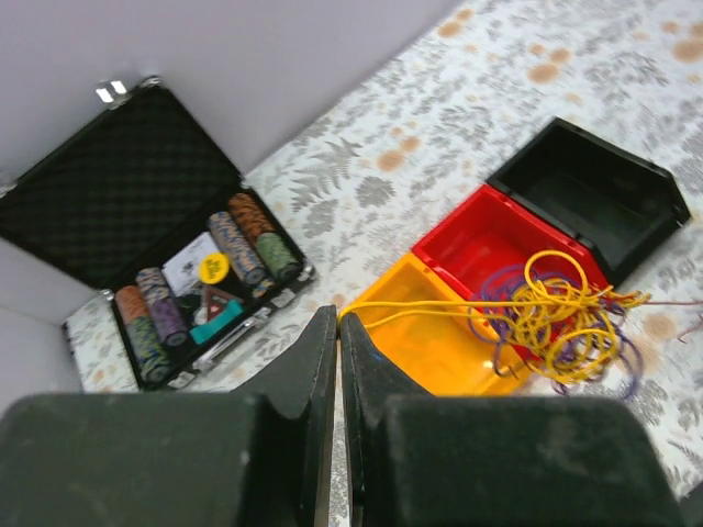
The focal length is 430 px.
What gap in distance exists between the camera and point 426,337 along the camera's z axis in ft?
1.724

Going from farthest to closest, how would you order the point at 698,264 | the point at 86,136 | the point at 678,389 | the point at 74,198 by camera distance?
the point at 74,198, the point at 86,136, the point at 698,264, the point at 678,389

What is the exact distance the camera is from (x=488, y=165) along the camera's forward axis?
23.82 inches

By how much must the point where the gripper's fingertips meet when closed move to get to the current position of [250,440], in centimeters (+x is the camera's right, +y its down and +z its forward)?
(-0.5, -0.5, -11.8)

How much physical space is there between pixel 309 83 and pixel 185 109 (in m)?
0.225

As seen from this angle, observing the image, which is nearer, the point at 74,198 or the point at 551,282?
the point at 551,282

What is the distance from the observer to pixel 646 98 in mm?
569

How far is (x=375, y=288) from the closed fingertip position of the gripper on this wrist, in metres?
0.347

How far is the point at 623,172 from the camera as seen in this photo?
47.7 centimetres

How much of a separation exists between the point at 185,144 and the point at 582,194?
21.35 inches

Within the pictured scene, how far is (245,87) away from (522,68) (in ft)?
1.405

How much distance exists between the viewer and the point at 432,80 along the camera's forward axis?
0.713m

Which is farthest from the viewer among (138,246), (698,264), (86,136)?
(138,246)

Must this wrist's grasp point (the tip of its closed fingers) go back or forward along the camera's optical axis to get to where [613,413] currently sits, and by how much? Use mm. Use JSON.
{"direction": "back", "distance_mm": 116}

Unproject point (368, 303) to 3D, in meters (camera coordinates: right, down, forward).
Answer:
(0.029, 0.041, 0.493)

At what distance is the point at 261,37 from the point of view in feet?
2.036

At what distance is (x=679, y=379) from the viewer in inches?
16.68

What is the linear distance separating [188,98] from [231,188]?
5.72 inches

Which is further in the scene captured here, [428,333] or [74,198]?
[74,198]

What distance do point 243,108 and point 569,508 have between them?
0.724 meters

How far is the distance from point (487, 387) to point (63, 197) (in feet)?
1.911

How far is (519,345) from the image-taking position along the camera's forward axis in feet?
1.409

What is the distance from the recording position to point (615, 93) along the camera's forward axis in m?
0.588

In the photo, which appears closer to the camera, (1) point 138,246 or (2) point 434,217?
(2) point 434,217

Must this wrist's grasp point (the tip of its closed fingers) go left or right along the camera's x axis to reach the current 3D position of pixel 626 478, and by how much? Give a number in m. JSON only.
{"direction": "right", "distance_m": 0.021}

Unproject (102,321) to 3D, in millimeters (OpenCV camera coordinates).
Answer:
(-407, 91, 725)

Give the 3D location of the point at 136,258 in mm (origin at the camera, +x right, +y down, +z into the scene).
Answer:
(-333, -15, 693)
